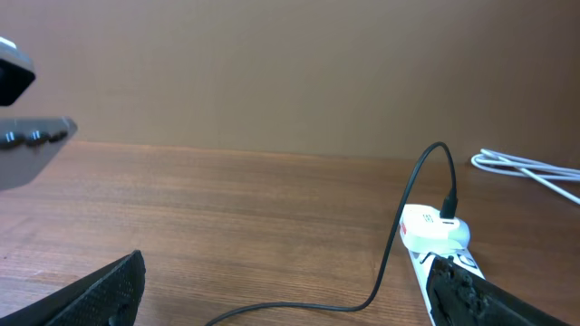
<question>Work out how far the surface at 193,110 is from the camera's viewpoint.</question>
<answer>631 millimeters.</answer>
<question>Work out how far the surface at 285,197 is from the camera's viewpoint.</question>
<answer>483 millimeters.</answer>
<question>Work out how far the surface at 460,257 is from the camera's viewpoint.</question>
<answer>325 millimeters.</answer>
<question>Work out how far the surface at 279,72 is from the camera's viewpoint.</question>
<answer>577 millimeters.</answer>
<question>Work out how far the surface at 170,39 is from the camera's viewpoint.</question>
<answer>573 millimeters.</answer>
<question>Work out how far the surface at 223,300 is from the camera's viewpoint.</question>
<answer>302 millimeters.</answer>
